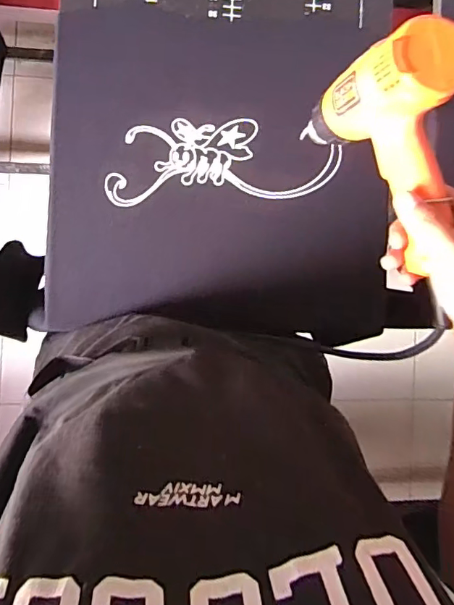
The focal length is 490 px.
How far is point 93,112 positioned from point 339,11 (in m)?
0.322

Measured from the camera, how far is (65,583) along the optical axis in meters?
0.264

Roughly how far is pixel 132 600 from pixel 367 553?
0.117m

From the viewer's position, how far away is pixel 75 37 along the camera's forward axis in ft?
1.589

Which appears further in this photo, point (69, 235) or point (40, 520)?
point (69, 235)

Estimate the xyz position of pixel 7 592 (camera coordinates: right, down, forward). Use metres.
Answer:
(-0.106, 0.132, 0.263)

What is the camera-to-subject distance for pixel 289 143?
568mm

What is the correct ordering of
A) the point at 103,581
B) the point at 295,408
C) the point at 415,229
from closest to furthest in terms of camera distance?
the point at 103,581 < the point at 415,229 < the point at 295,408

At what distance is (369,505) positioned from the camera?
1.075ft

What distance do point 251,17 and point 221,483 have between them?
48.2 centimetres

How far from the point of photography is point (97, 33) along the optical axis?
49.0 centimetres

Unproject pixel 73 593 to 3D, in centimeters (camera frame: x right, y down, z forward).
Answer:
(-7.3, 12.8, 25.9)

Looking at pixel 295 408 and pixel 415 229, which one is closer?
pixel 415 229

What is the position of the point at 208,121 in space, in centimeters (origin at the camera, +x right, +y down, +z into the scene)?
(-2.2, -21.4, 54.2)

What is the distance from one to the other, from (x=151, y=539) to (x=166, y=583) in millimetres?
25

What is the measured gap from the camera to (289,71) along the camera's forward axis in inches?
21.54

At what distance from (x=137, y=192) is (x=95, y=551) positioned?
14.23 inches

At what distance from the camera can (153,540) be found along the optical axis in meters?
0.288

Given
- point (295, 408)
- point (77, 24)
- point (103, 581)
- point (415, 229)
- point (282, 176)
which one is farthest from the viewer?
point (282, 176)

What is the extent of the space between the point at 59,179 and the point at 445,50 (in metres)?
0.397

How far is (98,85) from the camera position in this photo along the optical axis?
1.644 ft

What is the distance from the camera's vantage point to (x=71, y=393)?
1.433ft
